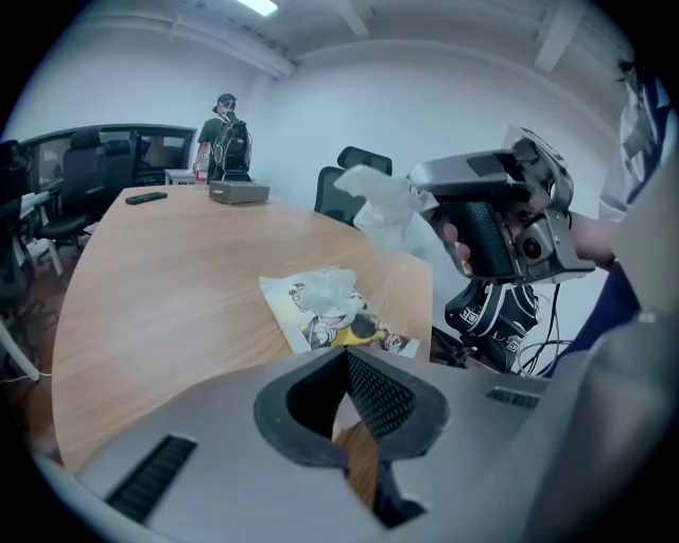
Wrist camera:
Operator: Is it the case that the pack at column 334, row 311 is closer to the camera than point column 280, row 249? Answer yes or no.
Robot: Yes.
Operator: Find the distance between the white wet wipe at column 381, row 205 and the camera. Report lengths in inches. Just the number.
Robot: 4.4
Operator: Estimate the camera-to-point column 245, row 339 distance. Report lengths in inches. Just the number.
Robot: 5.0
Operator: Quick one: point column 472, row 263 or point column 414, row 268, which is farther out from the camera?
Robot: point column 414, row 268
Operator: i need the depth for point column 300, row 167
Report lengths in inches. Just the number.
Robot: 63.4
